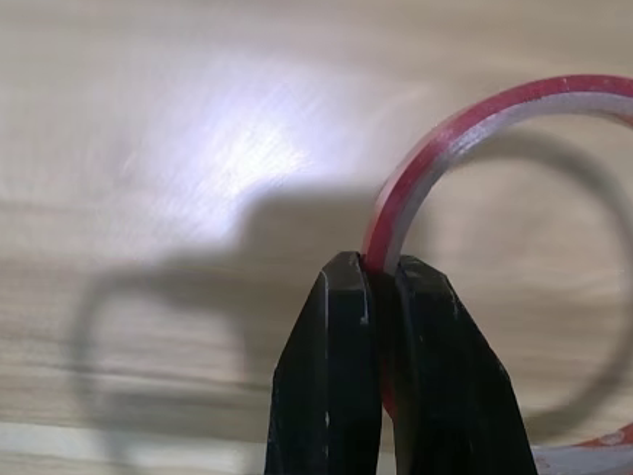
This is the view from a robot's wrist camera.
> In the actual world, the spot at (x=132, y=276) is how far from the spot at (x=508, y=352)?
10.7 cm
> Distance of the spot at (x=3, y=96) from the lens?
15.6 cm
> What distance separates the spot at (x=132, y=276) from the camera?
15.7 cm
> Tell me how far into the scene the spot at (x=508, y=352) sits, measured from the camera.
16.3 cm
